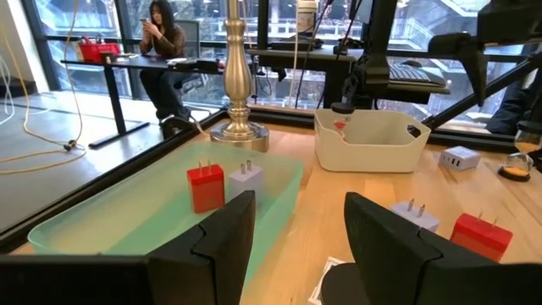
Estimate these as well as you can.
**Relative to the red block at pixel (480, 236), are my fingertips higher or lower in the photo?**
higher

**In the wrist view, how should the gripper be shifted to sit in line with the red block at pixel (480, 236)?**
7.9 inches right / 4.6 inches down

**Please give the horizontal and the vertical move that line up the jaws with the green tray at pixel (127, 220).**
7.8 inches left / 5.6 inches down

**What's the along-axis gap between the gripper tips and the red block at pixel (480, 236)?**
approx. 5.4 inches

